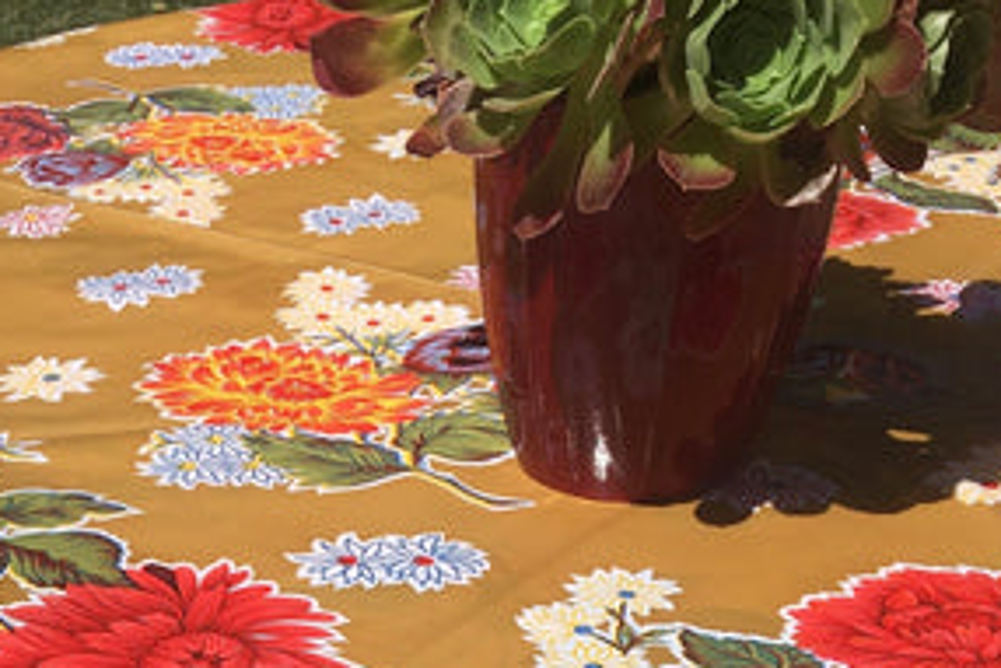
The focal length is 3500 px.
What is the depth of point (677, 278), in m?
1.449
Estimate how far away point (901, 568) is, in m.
1.463
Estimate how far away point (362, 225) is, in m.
1.879
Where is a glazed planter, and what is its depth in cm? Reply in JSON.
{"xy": [638, 330], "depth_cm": 146.5}
